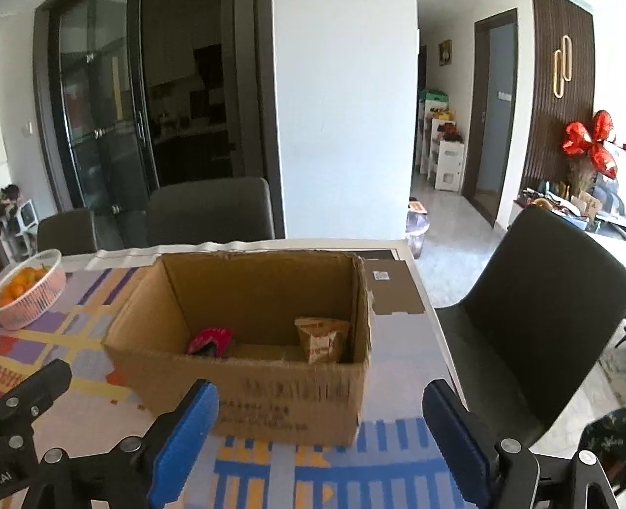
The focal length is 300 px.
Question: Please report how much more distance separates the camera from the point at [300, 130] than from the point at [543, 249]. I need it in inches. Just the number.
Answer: 28.5

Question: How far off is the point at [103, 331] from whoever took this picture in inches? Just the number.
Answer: 17.1

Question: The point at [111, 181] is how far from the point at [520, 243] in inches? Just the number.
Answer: 79.0

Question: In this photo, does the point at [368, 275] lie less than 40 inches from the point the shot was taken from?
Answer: Yes.

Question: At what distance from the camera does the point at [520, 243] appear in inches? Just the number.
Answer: 23.4

